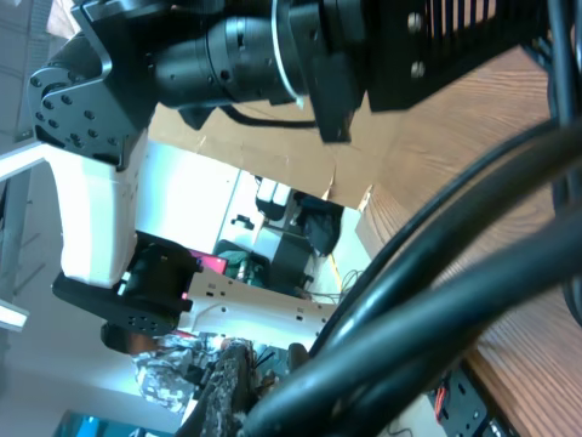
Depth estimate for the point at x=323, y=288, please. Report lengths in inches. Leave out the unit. 118.8
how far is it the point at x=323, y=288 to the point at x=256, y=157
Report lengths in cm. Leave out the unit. 221.6
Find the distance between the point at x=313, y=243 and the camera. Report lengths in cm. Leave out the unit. 321.8
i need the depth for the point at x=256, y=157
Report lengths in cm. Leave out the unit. 93.3
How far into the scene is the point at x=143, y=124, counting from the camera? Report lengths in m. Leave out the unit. 0.225
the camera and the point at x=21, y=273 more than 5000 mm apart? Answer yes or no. no
